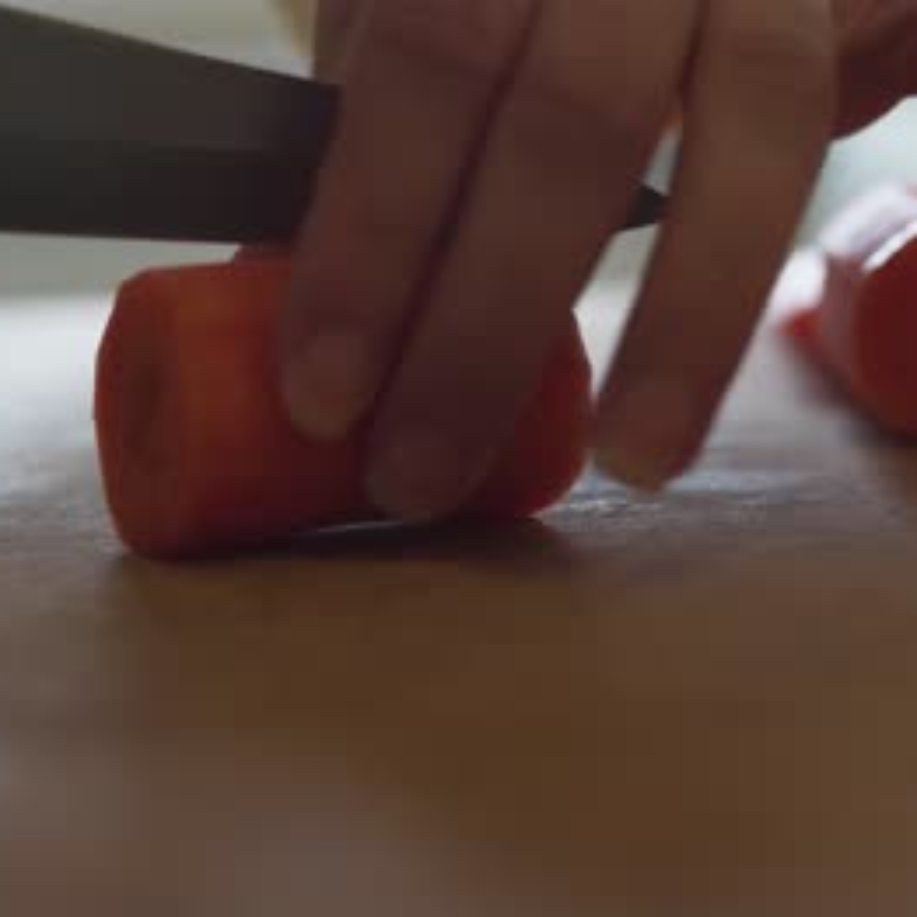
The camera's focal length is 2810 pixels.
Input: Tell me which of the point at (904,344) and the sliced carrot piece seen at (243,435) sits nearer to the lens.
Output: sliced carrot piece seen at (243,435)
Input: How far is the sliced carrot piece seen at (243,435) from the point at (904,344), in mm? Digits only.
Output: 127
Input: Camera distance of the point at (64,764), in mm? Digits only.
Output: 324
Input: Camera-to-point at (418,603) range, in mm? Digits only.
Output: 368
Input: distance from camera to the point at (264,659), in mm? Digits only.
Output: 352
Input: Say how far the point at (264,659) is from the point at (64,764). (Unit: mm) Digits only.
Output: 36
